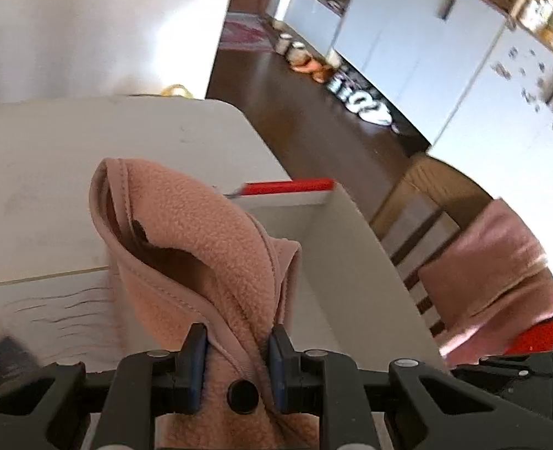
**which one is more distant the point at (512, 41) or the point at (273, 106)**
the point at (273, 106)

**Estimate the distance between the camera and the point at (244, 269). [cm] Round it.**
14 cm

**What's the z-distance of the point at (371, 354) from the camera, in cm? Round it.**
35 cm

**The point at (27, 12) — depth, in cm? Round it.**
88 cm

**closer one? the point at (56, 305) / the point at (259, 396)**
the point at (259, 396)

